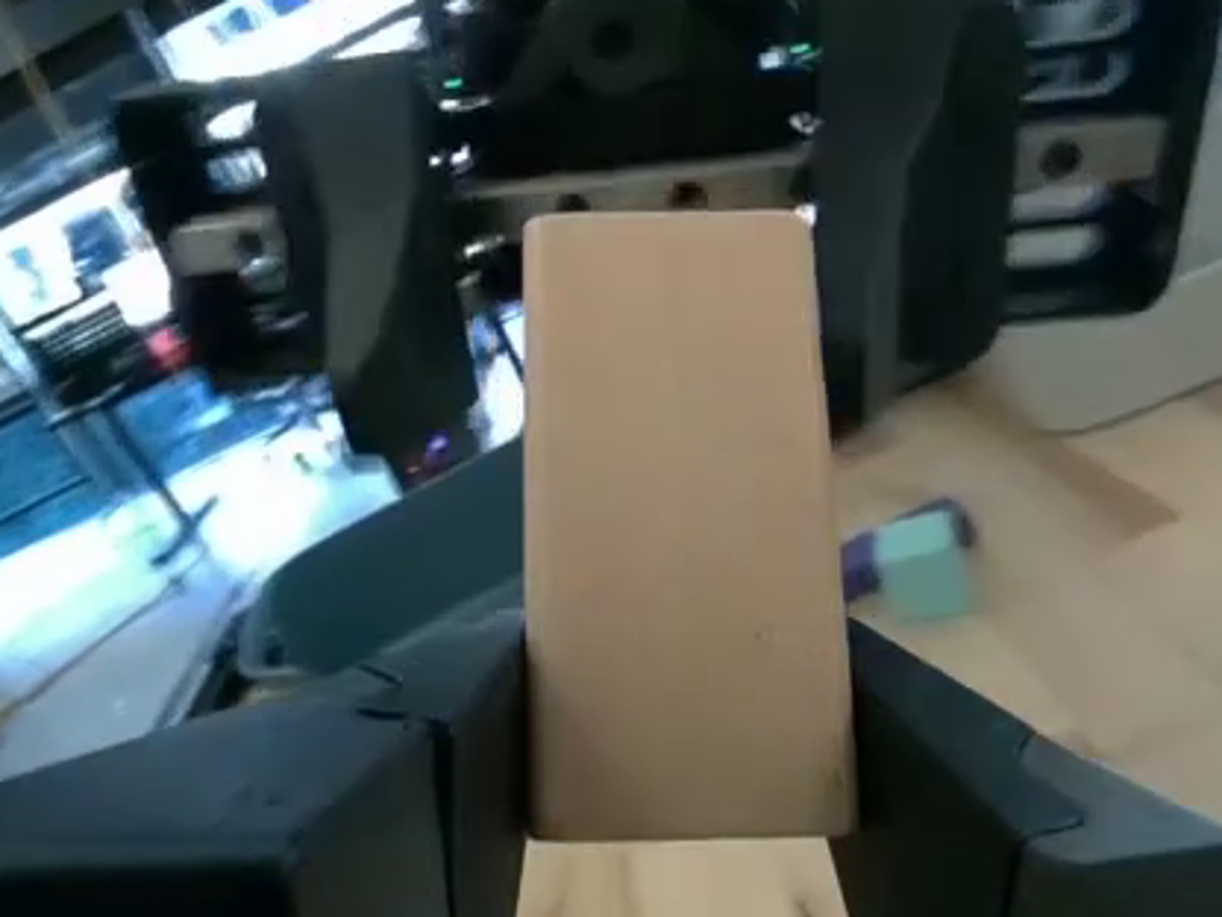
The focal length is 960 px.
Approaching the pale natural-wood block near (688,630) to sweep it over to the teal cube near (915,545): come at it from the right or left, in camera terms?
left
Which side of the frame should the arm head for if it wants to touch the teal cube near (915,545): right or left?
right
